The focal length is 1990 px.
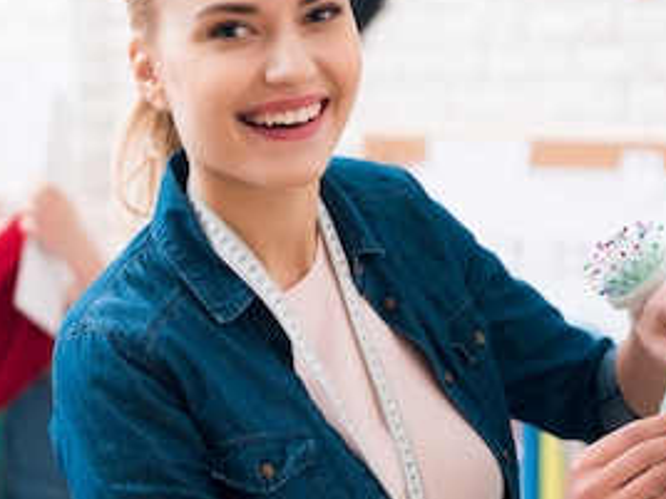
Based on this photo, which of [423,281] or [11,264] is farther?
[11,264]

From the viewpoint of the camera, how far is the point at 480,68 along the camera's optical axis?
479 centimetres

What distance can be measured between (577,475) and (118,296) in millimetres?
395

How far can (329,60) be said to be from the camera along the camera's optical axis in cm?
161

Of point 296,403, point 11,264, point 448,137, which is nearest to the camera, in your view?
point 296,403

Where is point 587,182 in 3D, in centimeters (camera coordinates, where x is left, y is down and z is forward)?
(-58, -15, 460)

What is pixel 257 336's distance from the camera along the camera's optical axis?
5.34 ft

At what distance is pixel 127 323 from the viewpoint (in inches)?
62.1

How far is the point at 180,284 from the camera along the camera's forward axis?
161 cm

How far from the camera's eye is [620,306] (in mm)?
1744

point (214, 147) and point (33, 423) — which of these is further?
point (33, 423)

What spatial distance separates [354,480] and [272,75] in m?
0.33

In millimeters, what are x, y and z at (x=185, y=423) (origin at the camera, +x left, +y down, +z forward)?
(116, 136, 1555)

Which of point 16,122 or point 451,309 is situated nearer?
point 451,309

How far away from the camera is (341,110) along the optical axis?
1.64m

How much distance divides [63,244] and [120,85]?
85.4 inches

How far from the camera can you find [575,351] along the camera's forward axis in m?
1.82

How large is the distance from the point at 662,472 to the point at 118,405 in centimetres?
42

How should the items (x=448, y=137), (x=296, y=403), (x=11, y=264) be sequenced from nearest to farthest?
1. (x=296, y=403)
2. (x=11, y=264)
3. (x=448, y=137)

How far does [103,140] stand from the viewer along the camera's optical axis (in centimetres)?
526

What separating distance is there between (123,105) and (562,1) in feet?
4.16

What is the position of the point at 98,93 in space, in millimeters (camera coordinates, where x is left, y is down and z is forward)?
(619, -413, 5254)

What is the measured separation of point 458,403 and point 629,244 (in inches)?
7.9
